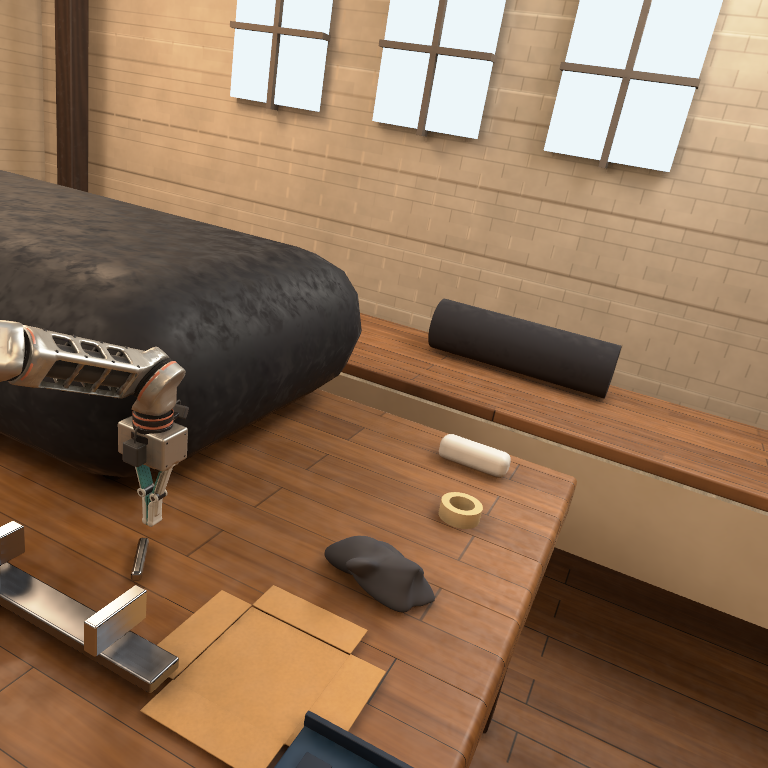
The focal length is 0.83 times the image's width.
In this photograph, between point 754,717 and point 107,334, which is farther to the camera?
point 754,717

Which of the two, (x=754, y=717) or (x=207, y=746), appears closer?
(x=207, y=746)

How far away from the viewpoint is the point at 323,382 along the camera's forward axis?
1.698m

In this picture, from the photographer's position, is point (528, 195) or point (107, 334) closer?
point (107, 334)

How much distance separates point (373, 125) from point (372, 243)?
23.80 inches

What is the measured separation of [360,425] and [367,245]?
2015 millimetres

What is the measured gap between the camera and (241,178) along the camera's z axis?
12.401 feet

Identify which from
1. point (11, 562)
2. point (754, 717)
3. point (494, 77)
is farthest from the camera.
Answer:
point (494, 77)

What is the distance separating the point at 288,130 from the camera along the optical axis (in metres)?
3.572

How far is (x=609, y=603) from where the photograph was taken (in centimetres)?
260.3

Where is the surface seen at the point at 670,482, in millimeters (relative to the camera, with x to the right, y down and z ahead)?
(919, 316, 2063)

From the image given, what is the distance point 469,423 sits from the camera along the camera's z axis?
2.292m

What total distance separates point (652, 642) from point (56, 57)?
4299 millimetres

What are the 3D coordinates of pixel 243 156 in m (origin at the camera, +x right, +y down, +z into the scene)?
(-0.816, -1.321, 3.735)

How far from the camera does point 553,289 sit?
319.5 centimetres

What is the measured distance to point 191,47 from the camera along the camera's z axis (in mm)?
3690

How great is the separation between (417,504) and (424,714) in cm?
55.1

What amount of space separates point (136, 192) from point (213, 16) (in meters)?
1.176

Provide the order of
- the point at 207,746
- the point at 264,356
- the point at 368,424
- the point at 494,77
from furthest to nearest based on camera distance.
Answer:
the point at 494,77, the point at 368,424, the point at 264,356, the point at 207,746

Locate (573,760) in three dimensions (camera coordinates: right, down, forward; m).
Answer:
(0.555, 1.103, 1.884)

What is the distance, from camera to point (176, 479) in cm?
134.4

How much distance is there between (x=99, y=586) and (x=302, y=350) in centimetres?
67.5

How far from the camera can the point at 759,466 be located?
7.153 ft
